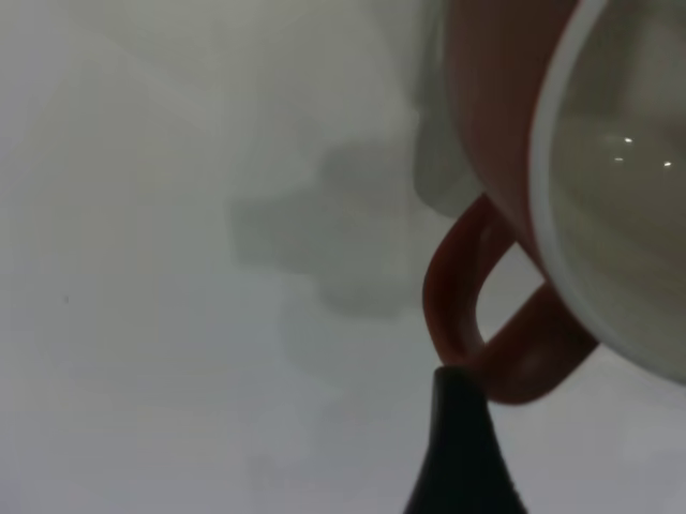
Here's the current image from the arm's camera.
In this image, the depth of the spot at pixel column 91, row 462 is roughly 282 mm.
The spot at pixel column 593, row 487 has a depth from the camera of 263 mm.
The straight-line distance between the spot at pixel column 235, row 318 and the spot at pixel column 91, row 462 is 104 mm.
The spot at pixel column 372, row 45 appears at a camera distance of 186 mm.
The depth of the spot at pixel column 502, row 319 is 234 mm.
